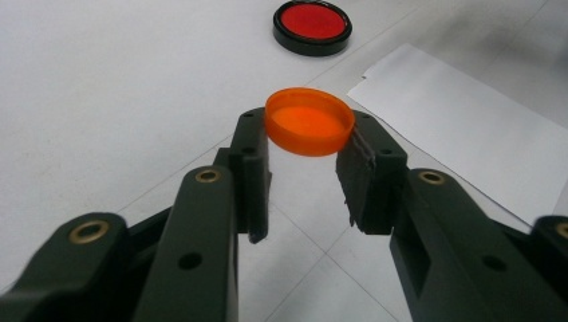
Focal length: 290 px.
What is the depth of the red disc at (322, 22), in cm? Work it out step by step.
Real span: about 5.5 cm
Edges: (281, 16), (345, 26)
Span in the image = sqrt((345 - 281)^2 + (26 - 16)^2) = 65 px
Distance from the camera = focal length * real span / span in the image = 290 * 5.5 / 65 = 24.5 cm
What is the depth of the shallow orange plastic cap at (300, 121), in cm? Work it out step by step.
Real span: about 3.3 cm
Edges: (265, 121), (354, 121)
Span in the image = 354 - 265 = 89 px
Distance from the camera = focal length * real span / span in the image = 290 * 3.3 / 89 = 10.8 cm
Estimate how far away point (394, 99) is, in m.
0.22
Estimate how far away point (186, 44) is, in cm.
23.5
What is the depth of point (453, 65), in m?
0.25
